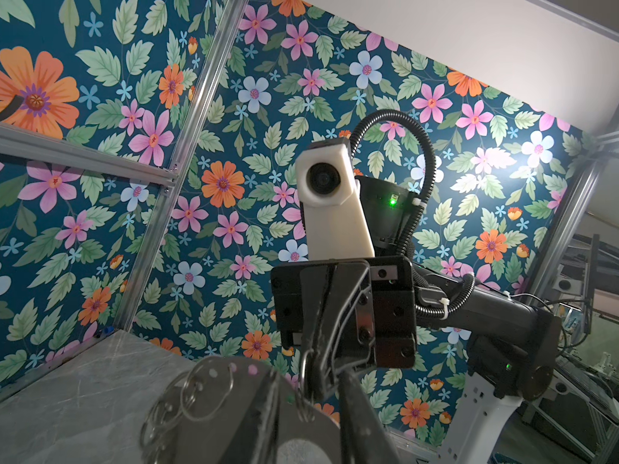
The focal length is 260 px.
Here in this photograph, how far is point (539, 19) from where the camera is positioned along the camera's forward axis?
699mm

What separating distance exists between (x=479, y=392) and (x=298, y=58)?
0.793 metres

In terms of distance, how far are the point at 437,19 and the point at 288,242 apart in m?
0.692

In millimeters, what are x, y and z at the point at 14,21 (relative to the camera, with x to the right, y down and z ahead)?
(-334, -224, 297)

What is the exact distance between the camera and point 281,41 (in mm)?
695

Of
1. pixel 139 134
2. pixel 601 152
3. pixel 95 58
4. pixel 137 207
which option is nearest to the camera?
pixel 95 58

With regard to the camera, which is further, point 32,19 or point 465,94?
point 465,94

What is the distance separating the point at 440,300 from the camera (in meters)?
0.274

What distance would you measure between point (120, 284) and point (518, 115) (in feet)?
3.730

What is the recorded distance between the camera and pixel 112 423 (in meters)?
0.455

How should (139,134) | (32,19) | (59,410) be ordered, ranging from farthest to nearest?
(139,134) > (59,410) > (32,19)

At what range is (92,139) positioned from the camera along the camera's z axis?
1.468ft

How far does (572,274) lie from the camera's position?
0.680 meters

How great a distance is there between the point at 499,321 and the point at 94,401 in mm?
687

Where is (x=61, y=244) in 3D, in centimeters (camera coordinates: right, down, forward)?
(-44.5, 2.1, 46.8)

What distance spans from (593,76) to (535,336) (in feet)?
2.549

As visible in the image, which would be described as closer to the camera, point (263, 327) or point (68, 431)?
point (68, 431)

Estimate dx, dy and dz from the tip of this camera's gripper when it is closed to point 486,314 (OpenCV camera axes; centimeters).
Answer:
(22.6, 4.7, 23.6)

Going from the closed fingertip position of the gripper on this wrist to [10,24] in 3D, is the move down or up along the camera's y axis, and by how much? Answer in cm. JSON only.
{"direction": "up", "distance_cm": 27.1}

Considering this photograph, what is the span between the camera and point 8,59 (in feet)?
1.002

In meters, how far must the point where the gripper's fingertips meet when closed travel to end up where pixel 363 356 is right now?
0.082

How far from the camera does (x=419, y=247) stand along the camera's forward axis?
28.52 inches

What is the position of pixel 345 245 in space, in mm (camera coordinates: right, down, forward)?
(26, 10, 191)

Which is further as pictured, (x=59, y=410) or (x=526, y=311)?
(x=59, y=410)

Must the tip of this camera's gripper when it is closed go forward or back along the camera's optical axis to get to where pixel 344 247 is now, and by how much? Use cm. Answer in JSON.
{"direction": "forward", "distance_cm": 9.8}

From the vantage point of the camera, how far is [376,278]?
185mm

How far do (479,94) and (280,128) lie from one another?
54.5 centimetres
